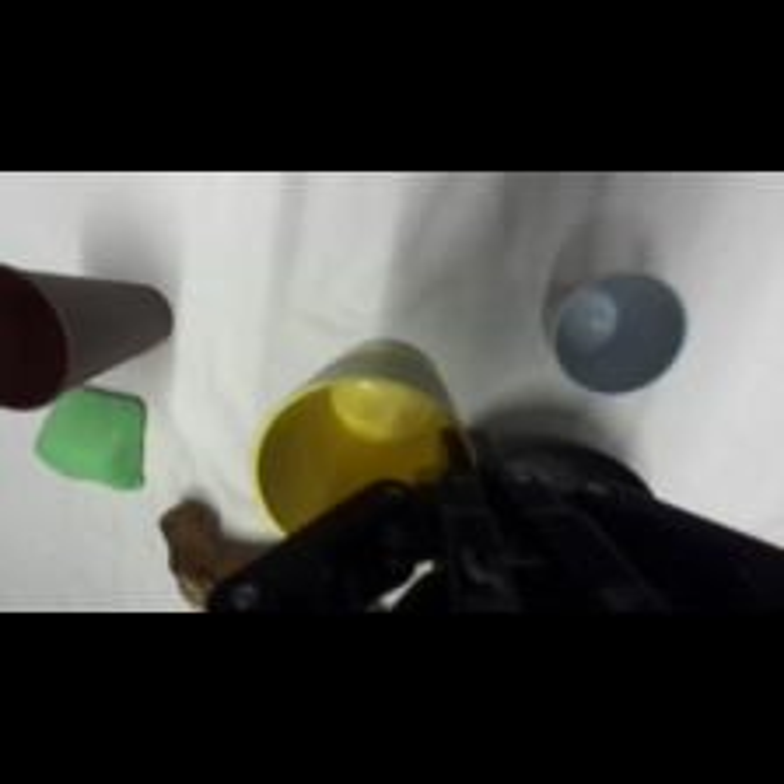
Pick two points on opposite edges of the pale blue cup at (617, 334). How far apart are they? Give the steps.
Physical span ~ 9.2 cm
Endpoints: (554, 334), (684, 334)
Apparent span = 684 - 554 = 130 px
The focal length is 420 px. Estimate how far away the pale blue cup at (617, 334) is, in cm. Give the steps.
Distance from the camera = focal length * physical span / apparent span = 420 * 9.2 / 130 = 29.7 cm
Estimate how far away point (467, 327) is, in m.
0.347
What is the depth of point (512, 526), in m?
0.107
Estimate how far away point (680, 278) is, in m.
0.317
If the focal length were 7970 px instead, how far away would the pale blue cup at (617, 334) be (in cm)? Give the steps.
Distance from the camera = focal length * physical span / apparent span = 7970 * 9.2 / 130 = 564.0 cm
